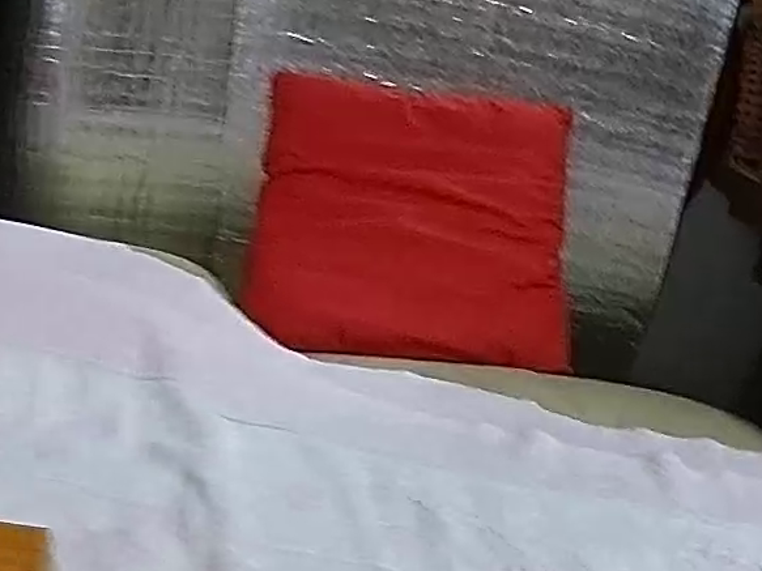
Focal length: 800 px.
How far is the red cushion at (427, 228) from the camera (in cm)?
101.4
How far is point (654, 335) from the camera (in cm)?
123.5
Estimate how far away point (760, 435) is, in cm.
87.8
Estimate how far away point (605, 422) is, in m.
0.81
